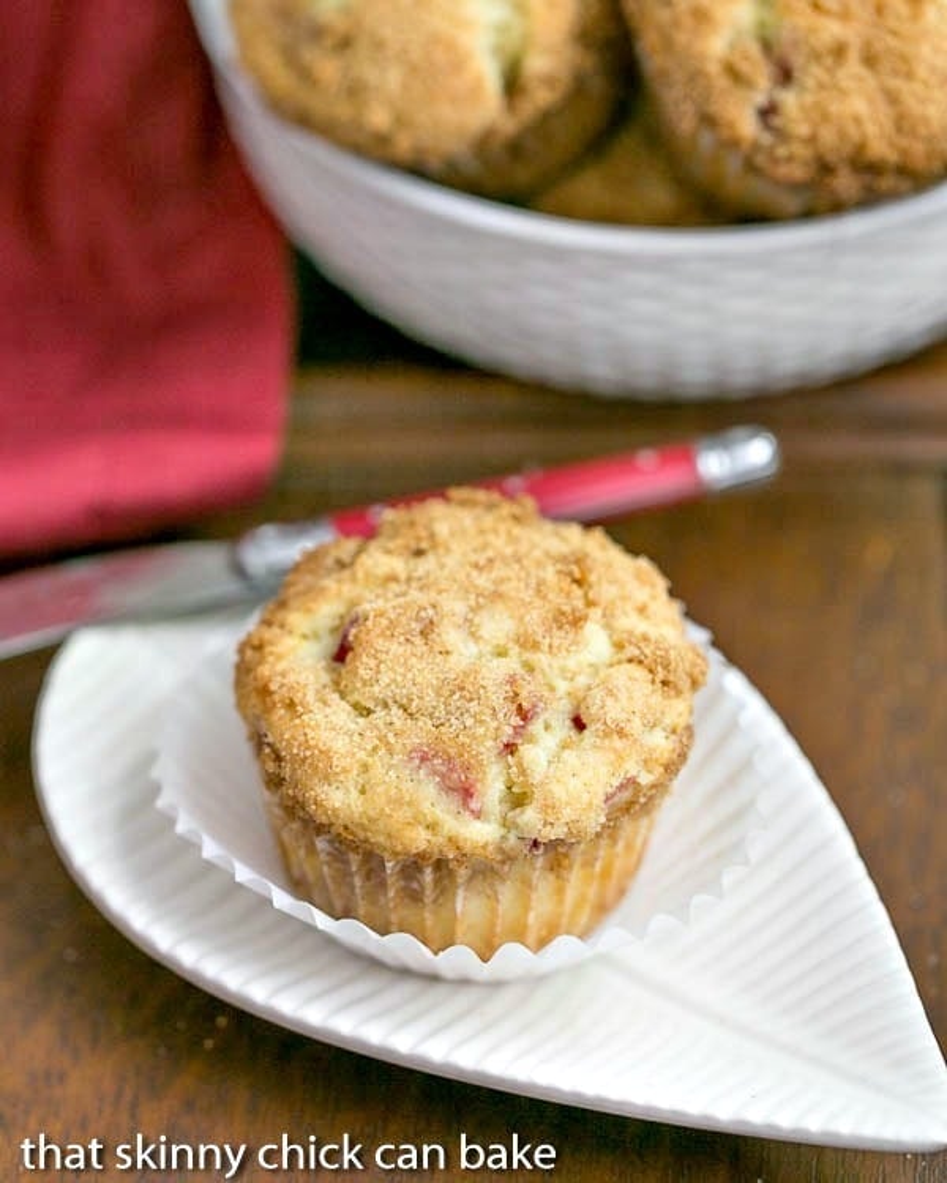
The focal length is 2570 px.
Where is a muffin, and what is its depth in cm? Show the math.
Location: (469, 721)
Opposite edges: (308, 898), (624, 551)
Apparent span = sqrt((624 - 308)^2 + (898 - 551)^2) = 469 px
Actual span ≈ 7.0 cm
Distance from the camera = focal length * actual span / apparent span = 2570 * 7.0 / 469 = 38.4 cm
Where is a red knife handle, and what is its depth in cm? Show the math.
Location: (553, 494)
Opposite edges: (235, 551), (775, 451)
Apparent span = sqrt((775 - 235)^2 + (551 - 451)^2) = 549 px
Actual span ≈ 10.0 cm
Distance from the camera = focal length * actual span / apparent span = 2570 * 10.0 / 549 = 46.8 cm
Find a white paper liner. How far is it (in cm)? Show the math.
Location: (649, 904)
Opposite edges: (157, 800), (748, 847)
Apparent span = sqrt((748 - 157)^2 + (847 - 800)^2) = 593 px
Actual span ≈ 9.4 cm
Distance from the camera = focal length * actual span / apparent span = 2570 * 9.4 / 593 = 40.7 cm
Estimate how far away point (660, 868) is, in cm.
40.6
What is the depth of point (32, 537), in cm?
47.4
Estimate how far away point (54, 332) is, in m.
0.51
